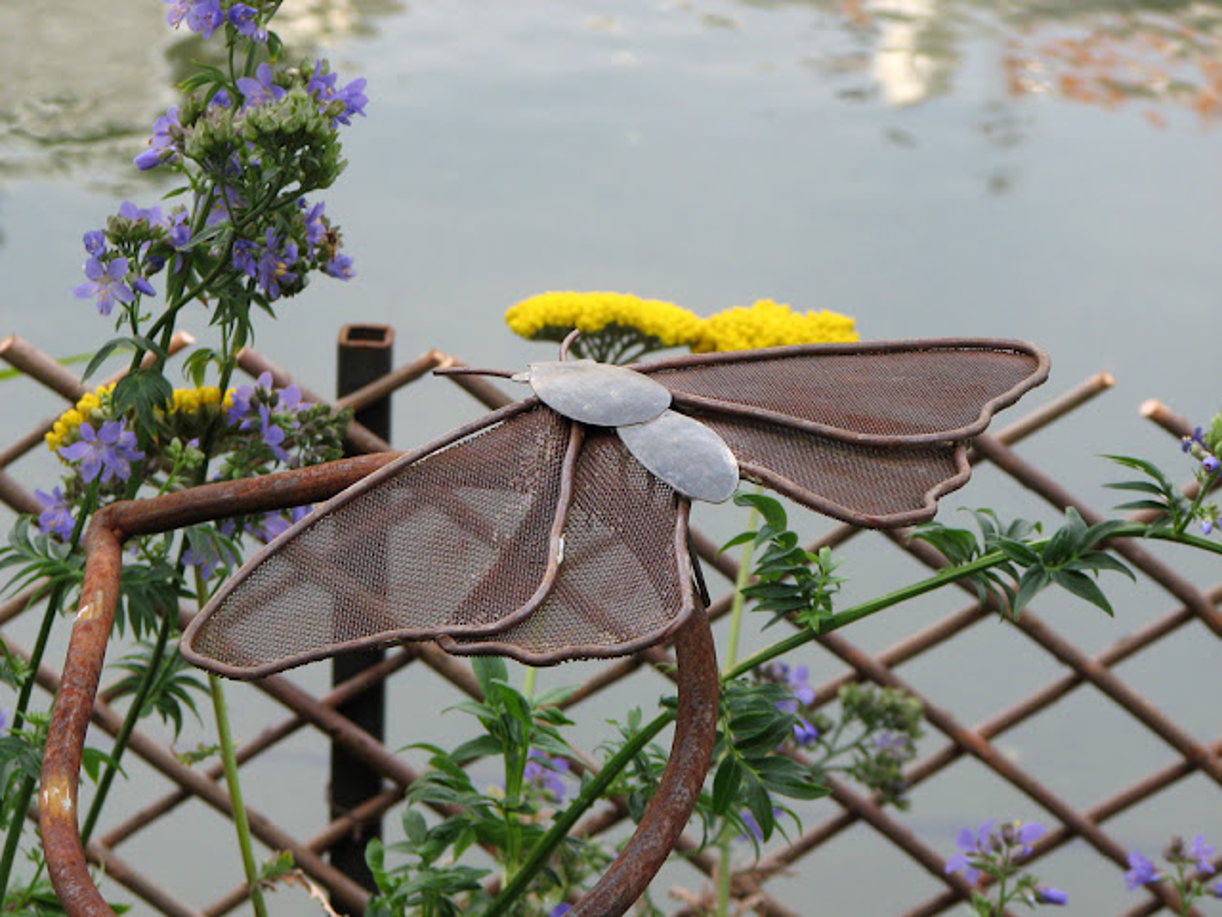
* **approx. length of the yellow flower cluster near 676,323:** 169 mm
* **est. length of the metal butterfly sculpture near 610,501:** 289 mm
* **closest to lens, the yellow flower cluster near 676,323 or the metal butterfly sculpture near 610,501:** The metal butterfly sculpture
